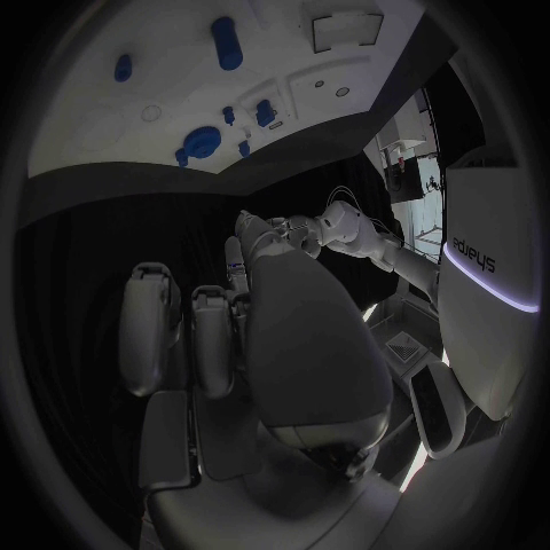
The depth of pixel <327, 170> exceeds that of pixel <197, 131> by 85cm.
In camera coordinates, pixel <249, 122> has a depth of 20cm.
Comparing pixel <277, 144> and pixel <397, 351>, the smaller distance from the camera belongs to pixel <277, 144>.
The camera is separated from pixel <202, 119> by 16cm.
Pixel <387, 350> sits 211cm from the camera.
